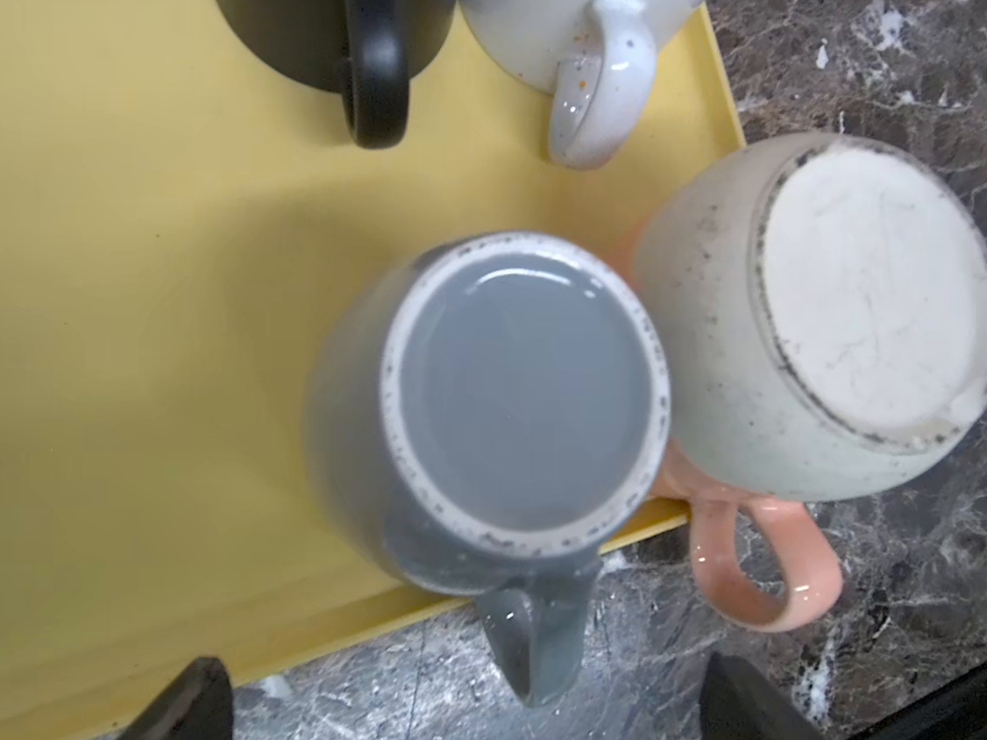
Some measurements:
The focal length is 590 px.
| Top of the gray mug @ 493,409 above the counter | 106 millimetres. |
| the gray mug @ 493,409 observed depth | 100 millimetres. |
